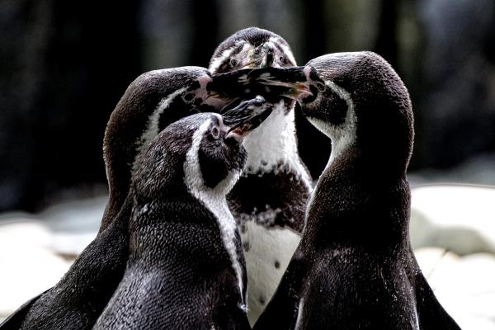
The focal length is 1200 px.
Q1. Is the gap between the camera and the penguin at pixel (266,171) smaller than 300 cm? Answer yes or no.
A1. yes

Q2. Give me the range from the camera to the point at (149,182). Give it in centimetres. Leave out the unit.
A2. 109.8

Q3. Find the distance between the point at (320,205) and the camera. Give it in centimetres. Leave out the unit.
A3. 111.9

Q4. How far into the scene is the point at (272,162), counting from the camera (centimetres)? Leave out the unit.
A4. 126.5

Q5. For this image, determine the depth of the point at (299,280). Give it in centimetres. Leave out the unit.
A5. 111.0

